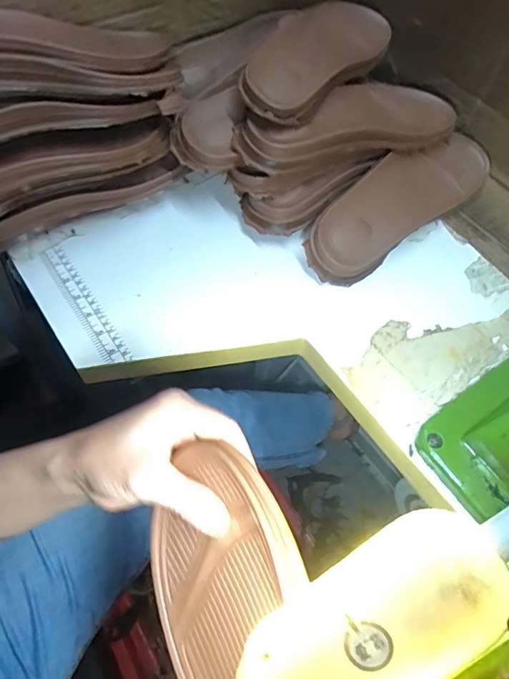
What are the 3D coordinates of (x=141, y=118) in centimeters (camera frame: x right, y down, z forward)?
(-11.6, -22.8, 47.3)

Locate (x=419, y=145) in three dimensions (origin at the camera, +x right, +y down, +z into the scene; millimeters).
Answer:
(197, -231, 547)

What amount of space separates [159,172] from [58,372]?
0.53 meters

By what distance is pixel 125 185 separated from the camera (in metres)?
0.51

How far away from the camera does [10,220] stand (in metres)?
0.47

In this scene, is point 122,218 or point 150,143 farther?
point 122,218

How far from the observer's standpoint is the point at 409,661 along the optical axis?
11.1 cm

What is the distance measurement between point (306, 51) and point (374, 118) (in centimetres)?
10.9

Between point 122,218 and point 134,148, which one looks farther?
point 122,218

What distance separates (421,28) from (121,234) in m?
0.47

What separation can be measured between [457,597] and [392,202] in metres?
0.47

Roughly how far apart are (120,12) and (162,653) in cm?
100.2

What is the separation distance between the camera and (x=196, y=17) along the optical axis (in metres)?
0.56

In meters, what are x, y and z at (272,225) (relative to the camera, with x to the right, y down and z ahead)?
(0.019, -0.126, 0.508)

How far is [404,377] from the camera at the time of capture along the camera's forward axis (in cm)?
44.9

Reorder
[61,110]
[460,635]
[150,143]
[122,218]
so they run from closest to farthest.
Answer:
[460,635], [61,110], [150,143], [122,218]

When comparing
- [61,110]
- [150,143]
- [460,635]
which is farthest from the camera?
[150,143]

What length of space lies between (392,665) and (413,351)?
383 millimetres

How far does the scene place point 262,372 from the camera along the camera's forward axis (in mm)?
1033

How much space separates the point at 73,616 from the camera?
451mm

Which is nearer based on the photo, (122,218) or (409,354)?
(409,354)

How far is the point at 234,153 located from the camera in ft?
1.61

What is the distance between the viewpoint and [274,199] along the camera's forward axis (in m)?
0.51
